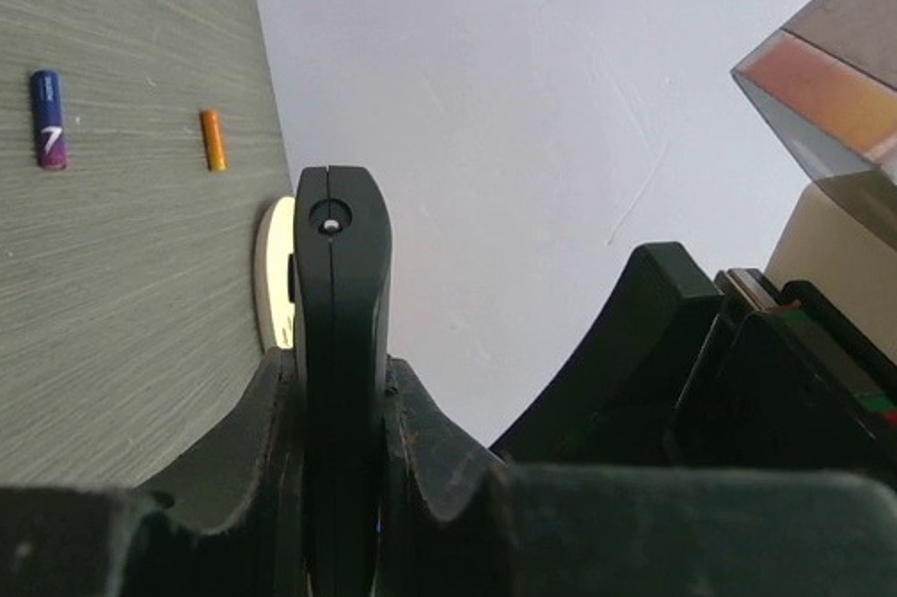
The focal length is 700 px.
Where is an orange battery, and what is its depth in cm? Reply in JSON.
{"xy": [210, 139], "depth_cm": 49.0}
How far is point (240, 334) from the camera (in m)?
0.501
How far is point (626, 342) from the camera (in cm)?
15.4
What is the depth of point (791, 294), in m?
0.143
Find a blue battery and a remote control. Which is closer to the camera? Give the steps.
Blue battery: at (47, 119), depth ~ 29.9 cm
Remote control: at (341, 283), depth ~ 8.9 cm
Comparison: 8.9 < 29.9
Answer: remote control
